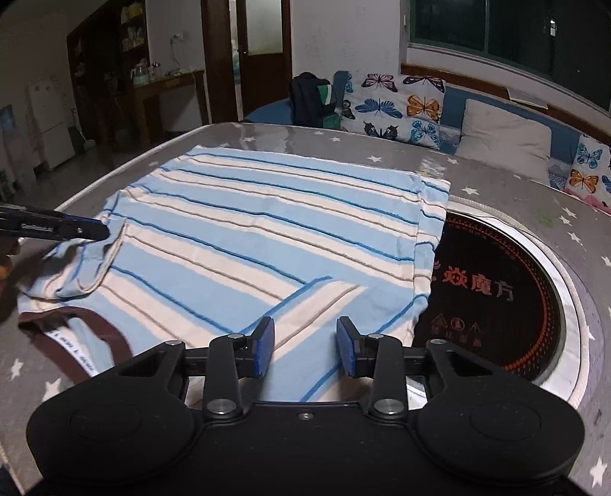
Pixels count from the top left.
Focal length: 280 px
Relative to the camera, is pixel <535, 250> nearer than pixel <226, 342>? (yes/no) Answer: no
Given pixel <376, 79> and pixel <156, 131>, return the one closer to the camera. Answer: pixel <376, 79>
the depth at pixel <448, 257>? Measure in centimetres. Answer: 25.2
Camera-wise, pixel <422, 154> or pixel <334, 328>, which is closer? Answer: pixel <334, 328>
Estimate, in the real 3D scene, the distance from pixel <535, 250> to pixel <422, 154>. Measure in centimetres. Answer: 27.0
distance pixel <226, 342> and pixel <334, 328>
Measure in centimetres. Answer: 10.4
